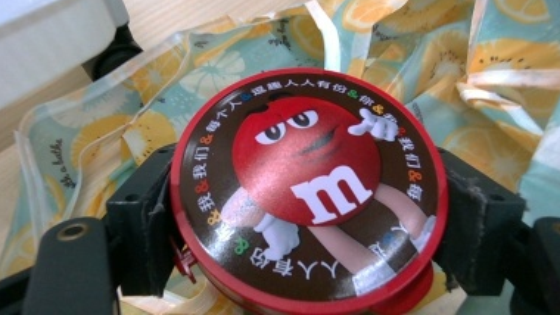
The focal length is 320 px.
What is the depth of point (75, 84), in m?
0.205
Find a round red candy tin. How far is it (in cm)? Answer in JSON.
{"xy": [308, 184], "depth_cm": 7.6}
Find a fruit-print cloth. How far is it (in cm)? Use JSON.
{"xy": [473, 59], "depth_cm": 15.6}
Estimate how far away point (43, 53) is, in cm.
15.3
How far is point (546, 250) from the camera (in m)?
0.056
